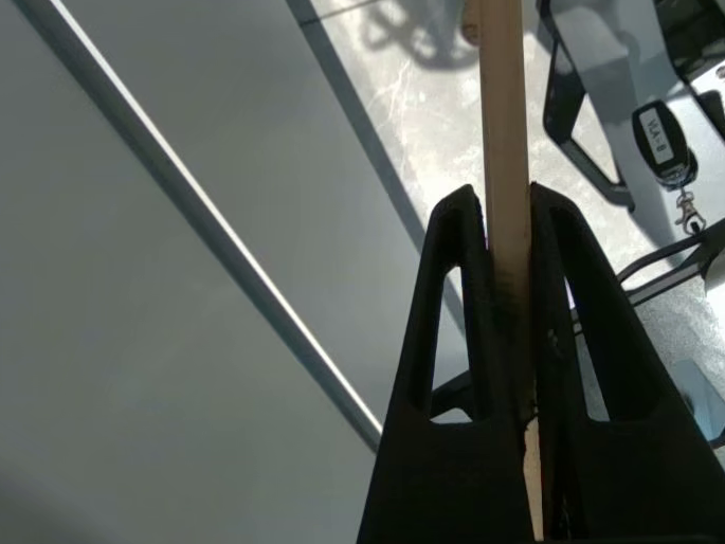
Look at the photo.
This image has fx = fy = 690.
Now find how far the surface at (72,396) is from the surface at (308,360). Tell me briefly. About 10.1 in.
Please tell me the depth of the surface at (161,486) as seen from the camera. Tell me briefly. 16.3 in, roughly.
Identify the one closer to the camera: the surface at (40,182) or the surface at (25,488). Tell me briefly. The surface at (25,488), I think.
